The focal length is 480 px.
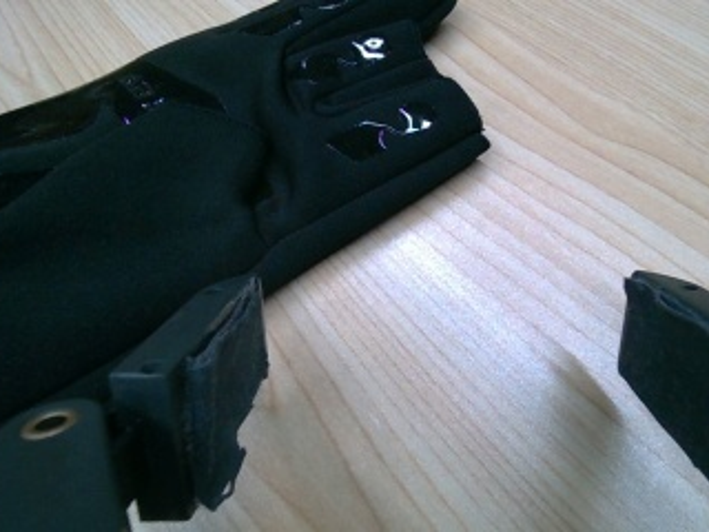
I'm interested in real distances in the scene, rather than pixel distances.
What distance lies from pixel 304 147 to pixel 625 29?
0.13 meters

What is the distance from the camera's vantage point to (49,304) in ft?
0.32

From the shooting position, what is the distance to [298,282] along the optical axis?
12.7 centimetres

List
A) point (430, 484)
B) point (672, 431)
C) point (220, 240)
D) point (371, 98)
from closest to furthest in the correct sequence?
point (672, 431) → point (430, 484) → point (220, 240) → point (371, 98)

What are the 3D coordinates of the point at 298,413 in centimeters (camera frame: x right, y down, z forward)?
(-1.2, 3.3, 11.0)

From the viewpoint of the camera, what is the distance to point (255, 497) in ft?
0.33

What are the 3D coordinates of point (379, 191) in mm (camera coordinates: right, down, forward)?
(7, -21, 135)

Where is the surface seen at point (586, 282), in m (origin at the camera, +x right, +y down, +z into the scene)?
(0.061, 0.004, 0.121)

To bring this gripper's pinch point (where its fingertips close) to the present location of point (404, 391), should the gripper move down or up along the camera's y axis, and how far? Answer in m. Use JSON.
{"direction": "down", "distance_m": 0.022}

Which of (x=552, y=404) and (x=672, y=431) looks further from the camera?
(x=552, y=404)

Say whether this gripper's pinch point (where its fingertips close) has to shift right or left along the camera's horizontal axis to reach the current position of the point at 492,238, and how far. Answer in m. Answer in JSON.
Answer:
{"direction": "right", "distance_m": 0.019}

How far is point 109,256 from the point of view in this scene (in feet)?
0.34

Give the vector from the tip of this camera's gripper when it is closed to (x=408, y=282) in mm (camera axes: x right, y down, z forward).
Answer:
(-5, -2, 13)

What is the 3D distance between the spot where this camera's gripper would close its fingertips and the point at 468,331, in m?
0.01

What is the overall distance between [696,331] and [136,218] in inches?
4.62

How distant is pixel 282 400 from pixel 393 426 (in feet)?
0.09

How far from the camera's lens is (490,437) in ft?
0.34

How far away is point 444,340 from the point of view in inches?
4.57

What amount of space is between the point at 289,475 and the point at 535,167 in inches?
4.24

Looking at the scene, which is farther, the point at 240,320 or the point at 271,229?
the point at 271,229

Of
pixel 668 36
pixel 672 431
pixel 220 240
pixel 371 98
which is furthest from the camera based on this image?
pixel 668 36

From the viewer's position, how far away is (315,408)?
0.11 metres

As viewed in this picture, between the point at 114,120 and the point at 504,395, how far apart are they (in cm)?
12.3

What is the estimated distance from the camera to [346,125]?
14.1cm

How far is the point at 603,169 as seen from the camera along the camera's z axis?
140mm
